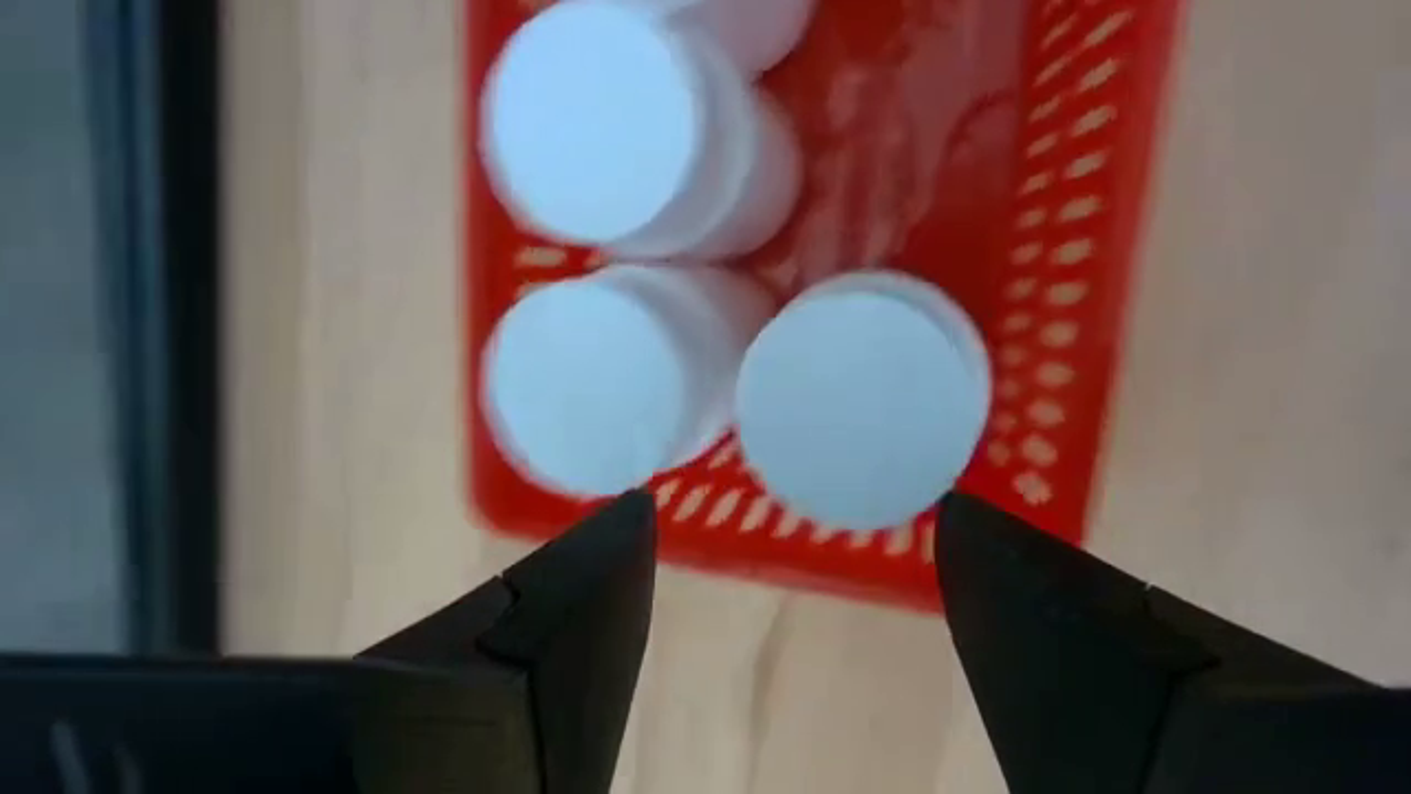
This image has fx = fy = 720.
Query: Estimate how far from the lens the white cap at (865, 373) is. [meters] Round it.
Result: Approximately 0.10 m.
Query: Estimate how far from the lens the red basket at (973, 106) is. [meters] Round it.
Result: Approximately 0.16 m.
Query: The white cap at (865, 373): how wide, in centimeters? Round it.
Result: I'd say 4 cm.
